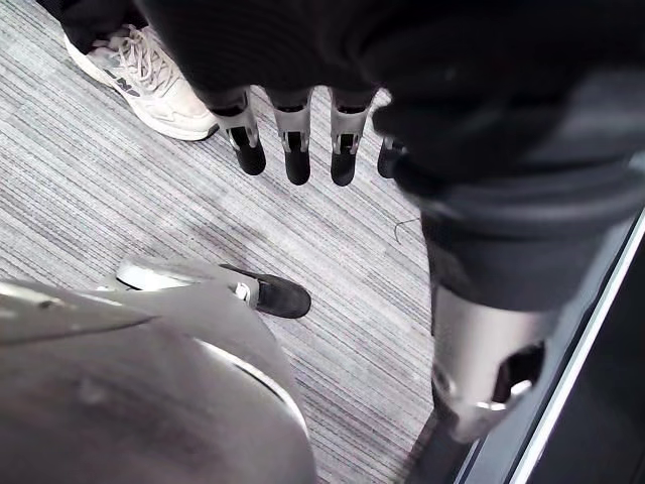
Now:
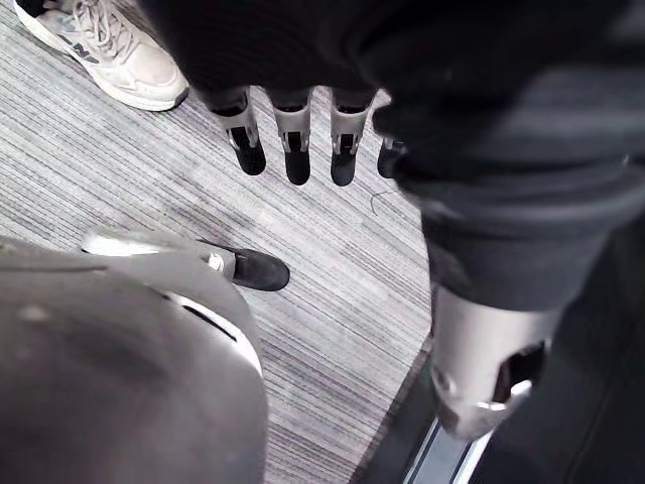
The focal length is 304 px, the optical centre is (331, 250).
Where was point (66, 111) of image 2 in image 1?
[106, 139]
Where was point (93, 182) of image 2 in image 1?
[127, 206]
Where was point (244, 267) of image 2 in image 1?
[266, 293]
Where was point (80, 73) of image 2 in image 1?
[121, 105]
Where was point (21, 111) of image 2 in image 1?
[65, 138]
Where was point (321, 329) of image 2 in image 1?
[341, 360]
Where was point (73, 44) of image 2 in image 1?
[117, 78]
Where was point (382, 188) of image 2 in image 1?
[405, 216]
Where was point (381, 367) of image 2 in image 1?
[403, 404]
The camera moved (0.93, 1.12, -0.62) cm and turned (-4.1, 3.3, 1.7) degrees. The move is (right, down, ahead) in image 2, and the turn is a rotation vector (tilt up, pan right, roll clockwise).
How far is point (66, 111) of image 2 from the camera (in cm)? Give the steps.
Same point in image 1: (106, 139)
Lens distortion: small
Corrected for the turn = (106, 139) rotated by (4.1, -3.3, -1.7) degrees = (66, 115)
Disparity in y = 115 − 111 = 4 px, too small to triangulate
Depth ≈ 48.7 cm
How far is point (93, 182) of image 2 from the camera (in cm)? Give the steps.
Same point in image 1: (127, 206)
Lens distortion: small
Corrected for the turn = (127, 206) rotated by (4.1, -3.3, -1.7) degrees = (96, 188)
Disparity in y = 188 − 182 = 6 px, too small to triangulate
Depth ≈ 49.6 cm
